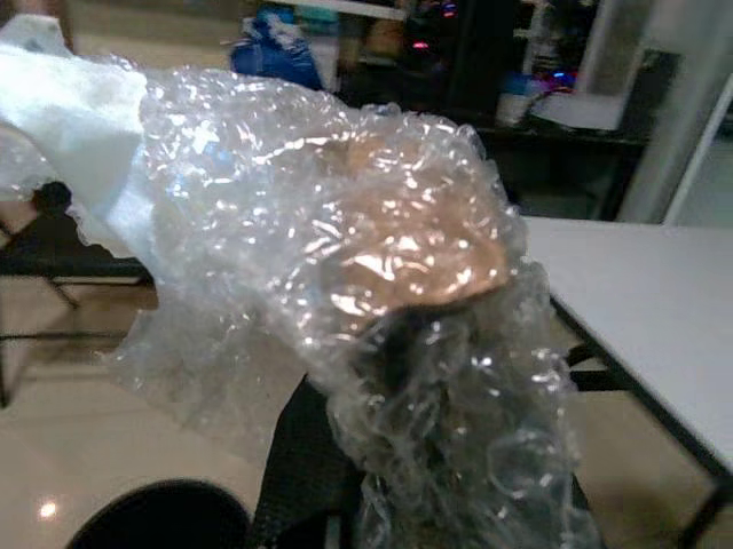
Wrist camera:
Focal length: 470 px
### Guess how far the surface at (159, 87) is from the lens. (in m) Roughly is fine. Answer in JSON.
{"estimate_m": 0.09}

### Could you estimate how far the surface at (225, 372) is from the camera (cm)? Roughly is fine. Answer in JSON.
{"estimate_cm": 11}

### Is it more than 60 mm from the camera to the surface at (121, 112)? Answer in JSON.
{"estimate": true}

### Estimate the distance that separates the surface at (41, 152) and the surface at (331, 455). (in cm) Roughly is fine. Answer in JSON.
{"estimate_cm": 8}

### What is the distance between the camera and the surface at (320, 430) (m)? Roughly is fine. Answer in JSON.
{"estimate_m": 0.07}

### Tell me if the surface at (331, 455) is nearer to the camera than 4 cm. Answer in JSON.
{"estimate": false}

